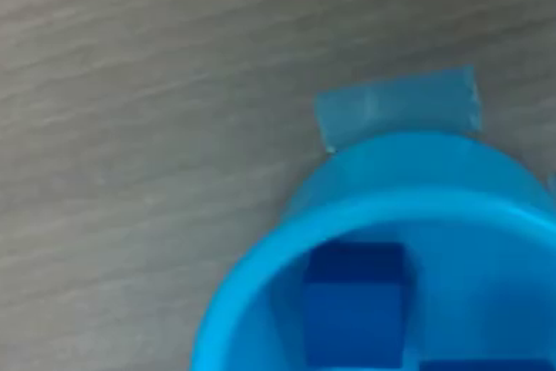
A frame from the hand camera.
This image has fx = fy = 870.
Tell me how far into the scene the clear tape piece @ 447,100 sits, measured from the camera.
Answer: 9 in, roughly.
